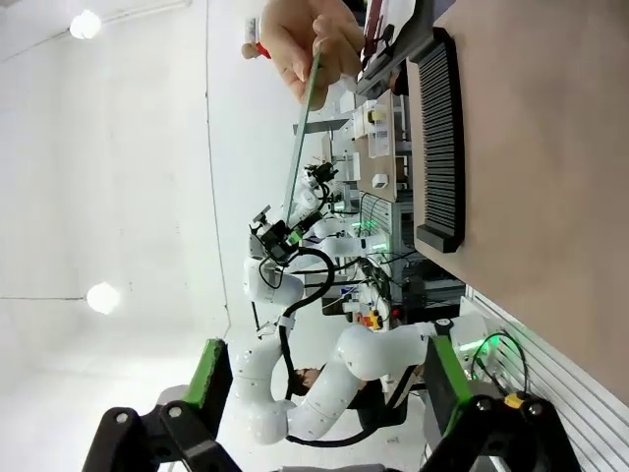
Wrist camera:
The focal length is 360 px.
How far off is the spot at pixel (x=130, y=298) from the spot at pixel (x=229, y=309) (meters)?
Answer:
1.61 meters
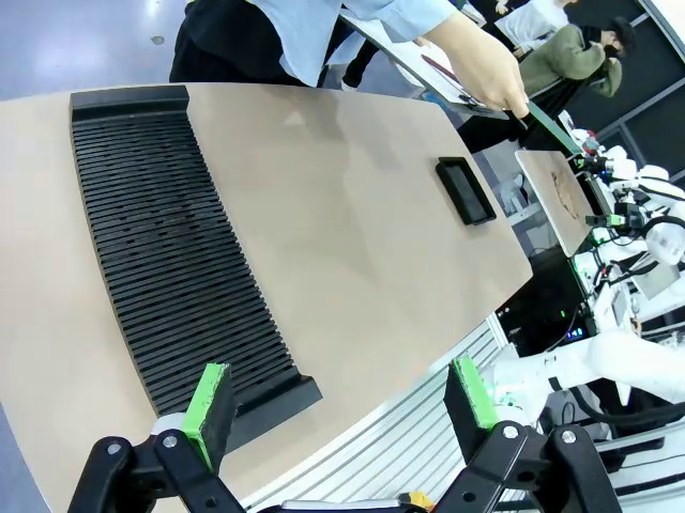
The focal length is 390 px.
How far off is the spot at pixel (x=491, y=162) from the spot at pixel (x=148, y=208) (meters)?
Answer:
3.74 meters
